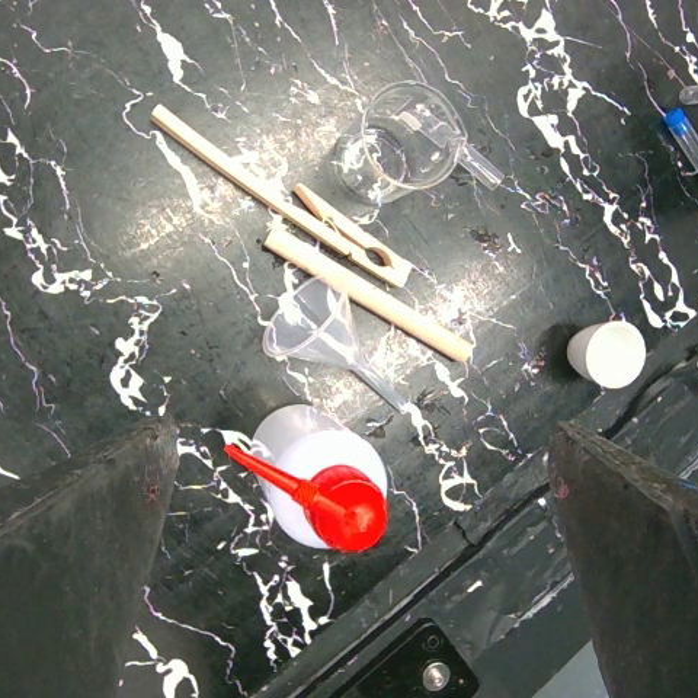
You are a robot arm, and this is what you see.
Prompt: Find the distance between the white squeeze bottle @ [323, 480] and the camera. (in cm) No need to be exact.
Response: 28 cm.

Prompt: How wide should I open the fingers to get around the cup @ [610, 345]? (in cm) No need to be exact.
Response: 5 cm.

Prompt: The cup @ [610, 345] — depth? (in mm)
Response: 418 mm.

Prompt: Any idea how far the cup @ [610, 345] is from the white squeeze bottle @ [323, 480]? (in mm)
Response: 236 mm.

